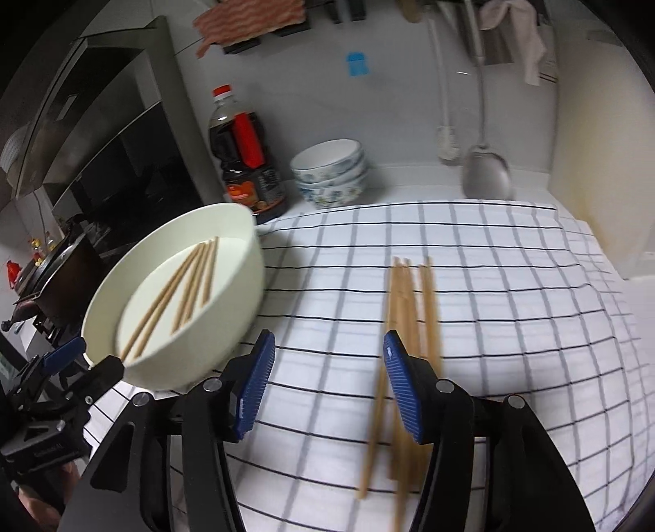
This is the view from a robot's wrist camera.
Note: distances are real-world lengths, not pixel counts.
The segment joining the point at [277, 465] and the point at [398, 436] has a length of 0.096 meters.
Of the two, the point at [276, 258] and the point at [531, 309], the one nearest the camera is the point at [531, 309].
Out of the point at [324, 115] and the point at [267, 456], the one further from the camera is the point at [324, 115].
Measured point to point, the point at [324, 115] and the point at [379, 124] are 0.099 meters apart.
In camera coordinates, the point at [277, 465] has a depth of 0.155 meters.
